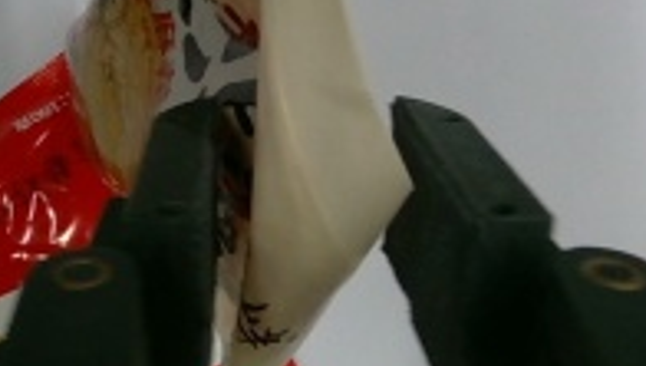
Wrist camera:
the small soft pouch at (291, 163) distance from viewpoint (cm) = 7.1
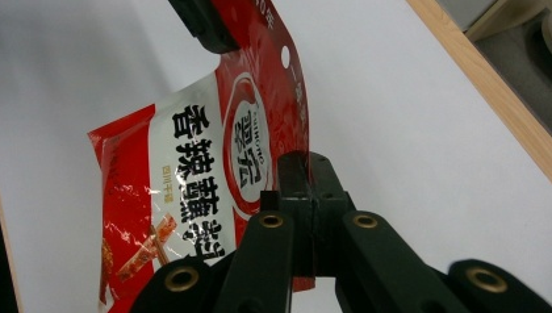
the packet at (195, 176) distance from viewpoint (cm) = 18.8
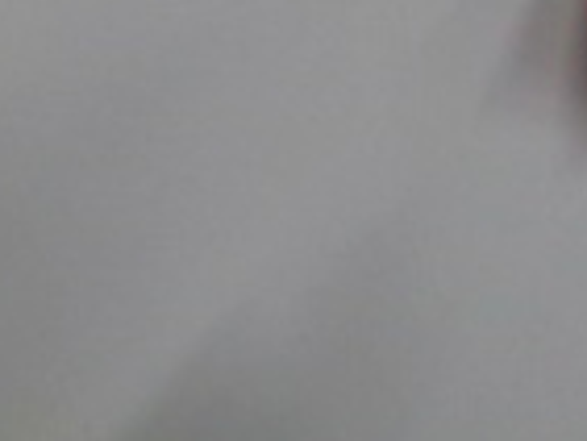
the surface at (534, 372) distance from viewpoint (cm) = 15.5
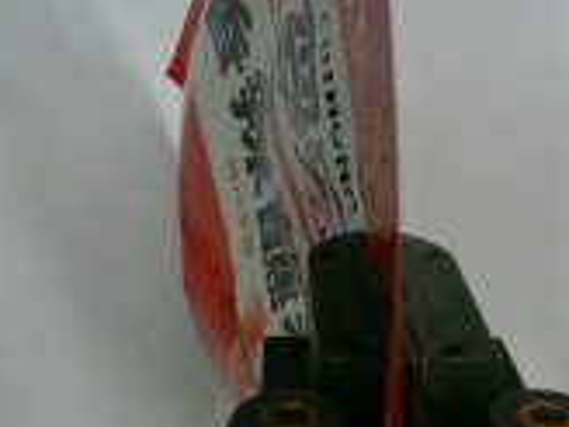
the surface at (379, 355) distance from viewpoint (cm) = 8.0
